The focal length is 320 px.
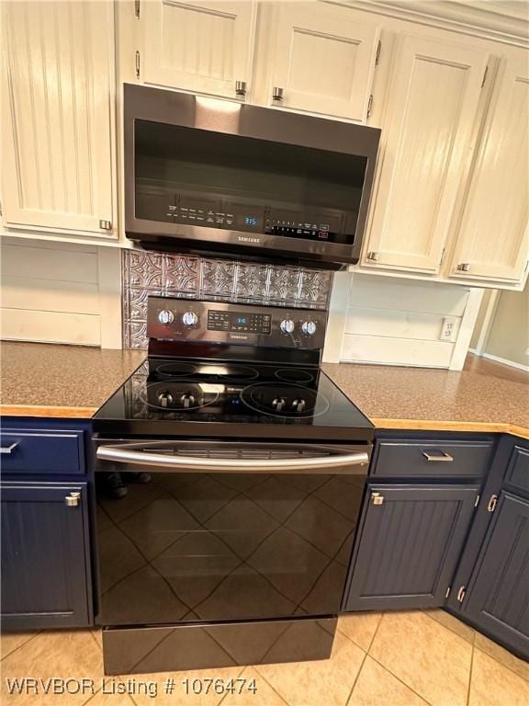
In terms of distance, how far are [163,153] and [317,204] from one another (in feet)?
1.75

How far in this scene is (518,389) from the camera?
1.52 m

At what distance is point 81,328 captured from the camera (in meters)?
1.44

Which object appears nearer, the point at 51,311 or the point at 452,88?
the point at 452,88

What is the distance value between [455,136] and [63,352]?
1.78 meters

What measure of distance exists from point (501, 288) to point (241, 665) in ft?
5.98

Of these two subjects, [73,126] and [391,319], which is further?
[391,319]

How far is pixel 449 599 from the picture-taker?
1316 millimetres

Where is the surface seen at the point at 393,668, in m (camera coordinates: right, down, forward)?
(0.49, 1.19, 1.21)

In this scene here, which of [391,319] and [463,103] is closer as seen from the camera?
[463,103]

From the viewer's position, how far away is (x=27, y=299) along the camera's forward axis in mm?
1393

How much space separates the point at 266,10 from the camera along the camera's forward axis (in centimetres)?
102

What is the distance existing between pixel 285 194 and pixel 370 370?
905 mm

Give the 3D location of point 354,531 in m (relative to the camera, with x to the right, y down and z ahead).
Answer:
(0.30, 0.60, 1.07)

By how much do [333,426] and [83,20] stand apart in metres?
1.48

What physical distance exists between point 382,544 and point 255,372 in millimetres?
809

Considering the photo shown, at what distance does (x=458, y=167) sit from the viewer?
124 cm

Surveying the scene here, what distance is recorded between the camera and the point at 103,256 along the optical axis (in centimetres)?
137

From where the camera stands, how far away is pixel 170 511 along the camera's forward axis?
0.94m

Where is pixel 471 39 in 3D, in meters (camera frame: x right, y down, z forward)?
(0.74, -1.12, 1.14)

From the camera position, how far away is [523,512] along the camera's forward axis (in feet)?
3.70
